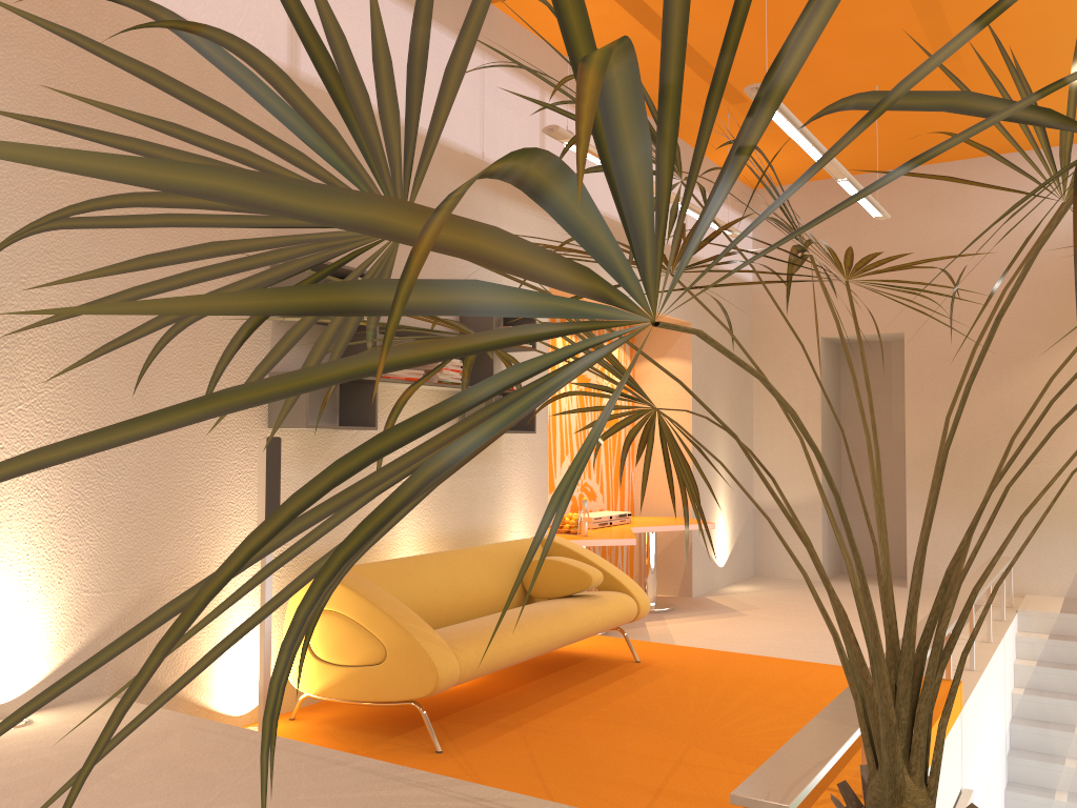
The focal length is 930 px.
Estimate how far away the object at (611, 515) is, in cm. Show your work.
Edge pixels: (588, 514), (629, 515)
Actual size ≈ 34.7 cm
Size in the image = √((629 − 588)² + (515 − 514)²) = 41 px
Distance = focal length × actual size / size in the image = 930 × 34.7 / 41 = 787.1 cm
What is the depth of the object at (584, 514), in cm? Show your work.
Edge pixels: (583, 493), (583, 536)
Actual size ≈ 31.6 cm
Size in the image = 536 − 493 = 43 px
Distance = focal length × actual size / size in the image = 930 × 31.6 / 43 = 683.4 cm
